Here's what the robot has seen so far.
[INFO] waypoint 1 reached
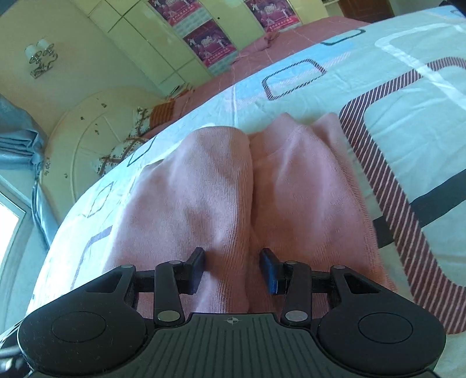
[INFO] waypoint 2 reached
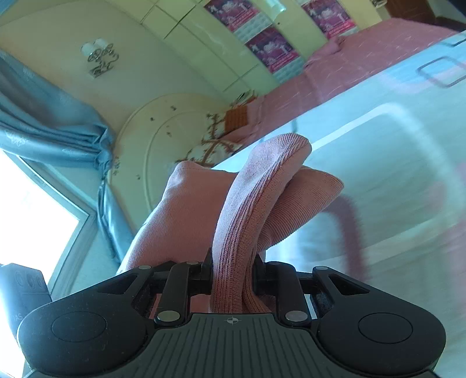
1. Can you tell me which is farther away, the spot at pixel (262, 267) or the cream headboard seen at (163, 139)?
the cream headboard seen at (163, 139)
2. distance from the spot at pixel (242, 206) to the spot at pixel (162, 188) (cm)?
121.0 centimetres
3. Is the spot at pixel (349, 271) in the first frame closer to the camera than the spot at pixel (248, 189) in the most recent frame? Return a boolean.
true
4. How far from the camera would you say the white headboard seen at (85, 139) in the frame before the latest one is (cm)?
119.8 centimetres
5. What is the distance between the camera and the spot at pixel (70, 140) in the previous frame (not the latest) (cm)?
109.3 centimetres
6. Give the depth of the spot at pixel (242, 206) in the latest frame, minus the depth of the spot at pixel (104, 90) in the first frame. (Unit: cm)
-135.1 centimetres
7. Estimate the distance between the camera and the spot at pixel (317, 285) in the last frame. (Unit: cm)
7.9 centimetres
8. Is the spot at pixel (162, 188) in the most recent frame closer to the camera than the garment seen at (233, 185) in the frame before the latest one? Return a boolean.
false
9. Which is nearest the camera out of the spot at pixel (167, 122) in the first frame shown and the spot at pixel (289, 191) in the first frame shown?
the spot at pixel (289, 191) in the first frame shown
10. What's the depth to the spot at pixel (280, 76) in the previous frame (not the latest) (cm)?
33.4 centimetres
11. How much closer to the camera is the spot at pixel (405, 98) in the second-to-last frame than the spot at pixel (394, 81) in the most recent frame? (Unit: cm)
13.4 centimetres
